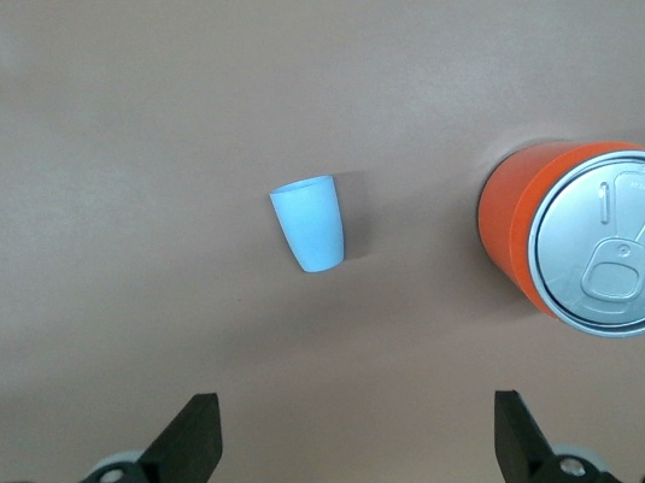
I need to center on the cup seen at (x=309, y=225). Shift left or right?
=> Left!
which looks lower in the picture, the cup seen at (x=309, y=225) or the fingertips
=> The fingertips are lower in the picture.
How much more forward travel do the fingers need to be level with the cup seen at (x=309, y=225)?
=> It's 39.1 centimeters.
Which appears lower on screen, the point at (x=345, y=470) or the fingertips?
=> The point at (x=345, y=470) is lower in the camera image.
